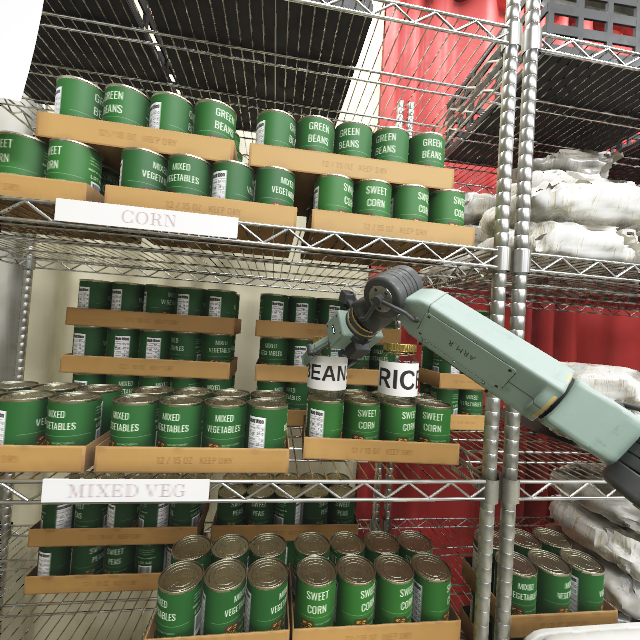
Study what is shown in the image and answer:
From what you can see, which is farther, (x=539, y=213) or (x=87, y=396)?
(x=539, y=213)

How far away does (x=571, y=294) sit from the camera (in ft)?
3.59

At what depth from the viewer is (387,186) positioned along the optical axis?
608 millimetres

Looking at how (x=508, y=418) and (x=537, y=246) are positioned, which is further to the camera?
(x=537, y=246)

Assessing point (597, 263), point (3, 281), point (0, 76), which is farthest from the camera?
point (3, 281)

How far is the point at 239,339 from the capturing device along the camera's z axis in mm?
1238

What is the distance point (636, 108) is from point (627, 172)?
391 millimetres

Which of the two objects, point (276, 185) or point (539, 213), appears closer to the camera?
point (276, 185)

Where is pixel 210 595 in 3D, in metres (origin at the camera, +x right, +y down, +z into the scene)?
(-0.186, 0.468, 0.555)

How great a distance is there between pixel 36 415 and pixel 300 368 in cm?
51.5

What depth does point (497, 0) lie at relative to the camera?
1.40 metres

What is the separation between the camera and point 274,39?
2.218 feet

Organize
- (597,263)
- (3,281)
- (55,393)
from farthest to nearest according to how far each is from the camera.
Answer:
1. (3,281)
2. (597,263)
3. (55,393)

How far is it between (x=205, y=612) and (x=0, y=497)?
114.3 centimetres

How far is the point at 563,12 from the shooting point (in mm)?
677

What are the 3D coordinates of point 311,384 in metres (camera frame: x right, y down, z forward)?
(-0.017, 0.129, 0.653)

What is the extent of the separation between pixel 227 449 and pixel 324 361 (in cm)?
23.2

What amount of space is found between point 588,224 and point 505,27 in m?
0.41

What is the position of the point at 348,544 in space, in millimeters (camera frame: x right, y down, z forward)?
(61, 478, 696)

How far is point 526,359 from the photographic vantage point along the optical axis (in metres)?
0.39

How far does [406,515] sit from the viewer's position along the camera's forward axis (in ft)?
4.37

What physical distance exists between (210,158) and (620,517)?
45.11 inches

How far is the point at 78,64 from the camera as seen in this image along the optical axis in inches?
30.67
